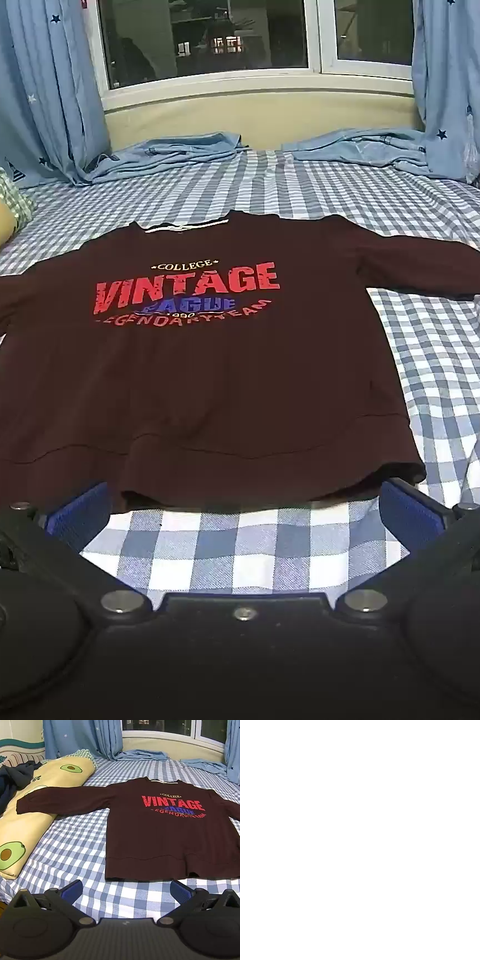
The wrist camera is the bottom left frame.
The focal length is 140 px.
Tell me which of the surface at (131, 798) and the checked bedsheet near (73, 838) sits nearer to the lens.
checked bedsheet near (73, 838)

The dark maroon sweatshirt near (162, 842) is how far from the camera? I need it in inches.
15.3

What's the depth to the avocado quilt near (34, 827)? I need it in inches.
17.2

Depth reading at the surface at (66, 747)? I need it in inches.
48.9

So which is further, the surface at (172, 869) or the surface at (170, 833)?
surface at (170, 833)

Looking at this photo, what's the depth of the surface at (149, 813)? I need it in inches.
19.4

